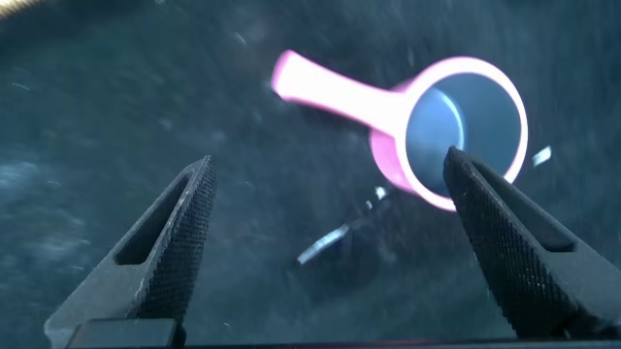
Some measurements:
- How far is the spot at pixel [518, 254] from the spot at pixel [311, 219] in centimetres? Round it. Leave out the unit.
= 16
- Depth check: which is nearer the camera, the spot at pixel [518, 254] or the spot at pixel [255, 173]?
= spot at pixel [518, 254]
- Estimate how far from the lens the spot at pixel [44, 55] is. In centimetres, please. Round it. Leave out the unit.
= 19
- Roughly how far is the spot at pixel [466, 121] from the spot at pixel [500, 35] in the actual scene in centimetres? Round it. Leave out the unit.
= 8
